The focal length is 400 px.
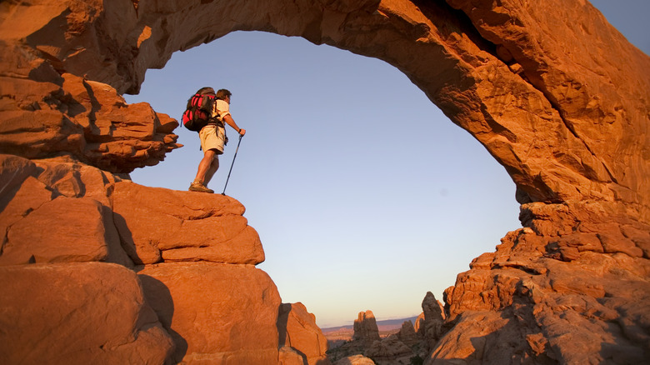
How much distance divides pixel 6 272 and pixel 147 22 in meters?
5.17

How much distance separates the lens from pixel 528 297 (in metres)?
7.53

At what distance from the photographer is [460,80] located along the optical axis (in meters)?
10.3

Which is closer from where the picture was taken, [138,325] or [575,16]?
[138,325]

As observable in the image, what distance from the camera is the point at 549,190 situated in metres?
10.0

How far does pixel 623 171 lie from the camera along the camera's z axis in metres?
10.1

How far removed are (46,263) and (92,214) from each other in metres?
0.68

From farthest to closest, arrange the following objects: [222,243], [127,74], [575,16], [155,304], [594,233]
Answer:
[575,16], [594,233], [127,74], [222,243], [155,304]

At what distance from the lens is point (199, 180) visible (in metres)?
5.98

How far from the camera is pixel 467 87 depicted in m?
10.3

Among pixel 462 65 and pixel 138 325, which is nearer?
pixel 138 325

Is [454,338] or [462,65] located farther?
[462,65]

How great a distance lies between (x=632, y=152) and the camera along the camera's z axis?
10453 millimetres

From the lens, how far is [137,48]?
6852 millimetres

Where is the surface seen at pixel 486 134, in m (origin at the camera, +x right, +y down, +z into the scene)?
(4.33, -1.29, 10.77)

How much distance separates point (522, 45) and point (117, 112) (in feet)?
29.2

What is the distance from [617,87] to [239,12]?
9.74 meters

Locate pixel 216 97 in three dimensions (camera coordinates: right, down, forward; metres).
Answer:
(-1.81, -1.42, 6.67)

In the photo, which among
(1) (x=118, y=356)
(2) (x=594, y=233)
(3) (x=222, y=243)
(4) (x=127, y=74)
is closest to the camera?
(1) (x=118, y=356)

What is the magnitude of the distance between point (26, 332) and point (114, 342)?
66 centimetres

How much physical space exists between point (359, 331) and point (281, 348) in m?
34.5

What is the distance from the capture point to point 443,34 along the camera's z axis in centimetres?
985

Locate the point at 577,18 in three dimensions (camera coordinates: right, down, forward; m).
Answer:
(6.66, -4.31, 10.56)
